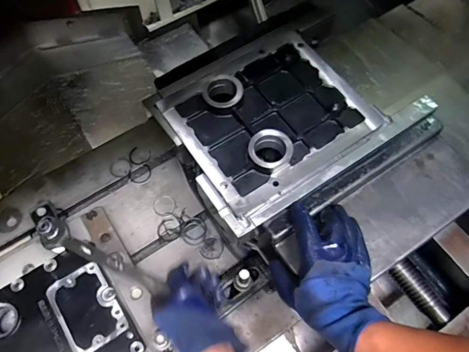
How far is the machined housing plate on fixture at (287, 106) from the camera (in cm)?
50.5
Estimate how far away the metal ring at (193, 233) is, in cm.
65.9
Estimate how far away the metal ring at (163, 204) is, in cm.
67.9
